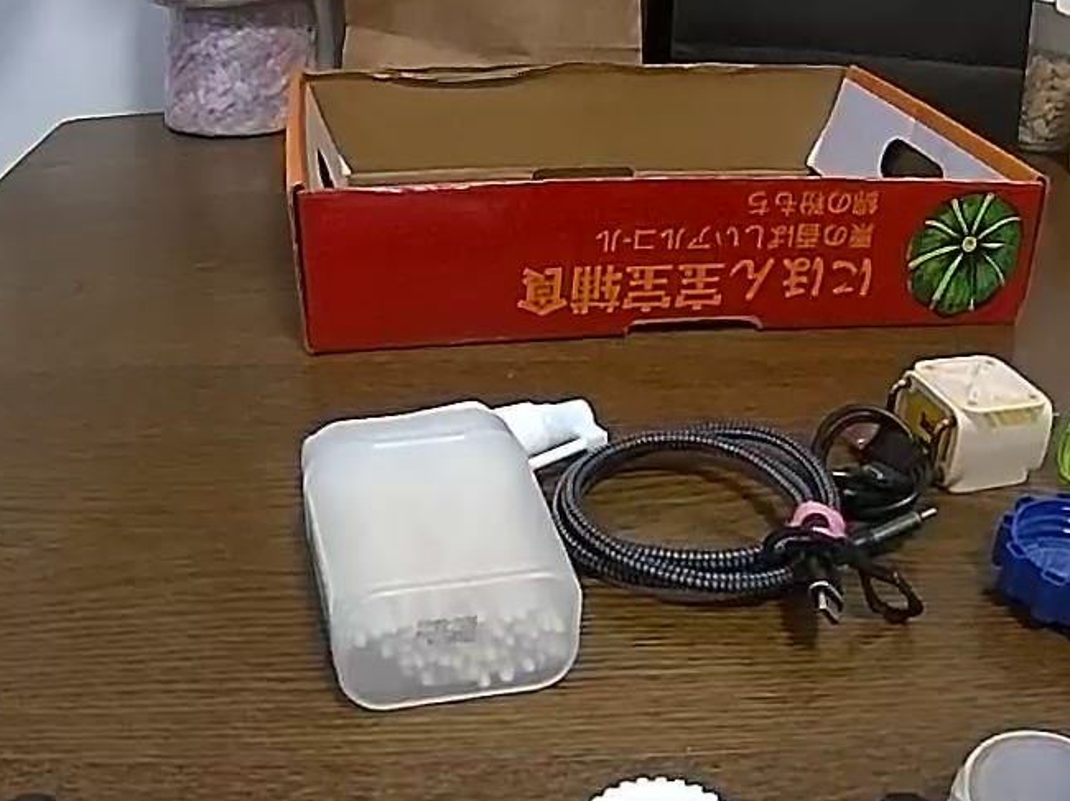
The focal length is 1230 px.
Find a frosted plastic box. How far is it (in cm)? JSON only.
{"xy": [445, 573], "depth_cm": 30.8}
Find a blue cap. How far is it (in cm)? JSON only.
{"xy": [1067, 558], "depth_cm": 35.3}
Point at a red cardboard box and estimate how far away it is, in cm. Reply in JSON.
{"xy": [537, 203], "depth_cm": 46.8}
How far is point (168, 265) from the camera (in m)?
0.583
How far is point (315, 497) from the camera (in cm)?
33.8
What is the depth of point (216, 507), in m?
0.401
